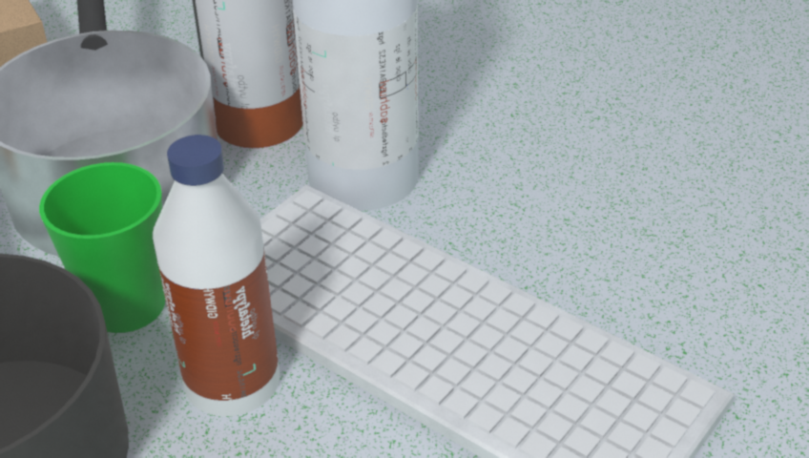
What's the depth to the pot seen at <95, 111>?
95.7 cm
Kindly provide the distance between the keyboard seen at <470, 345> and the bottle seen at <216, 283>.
18.4 cm
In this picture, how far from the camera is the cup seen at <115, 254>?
74.0 cm
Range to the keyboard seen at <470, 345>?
75.9 cm
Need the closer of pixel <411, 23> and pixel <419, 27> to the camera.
pixel <411, 23>
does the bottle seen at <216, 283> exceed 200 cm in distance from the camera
no
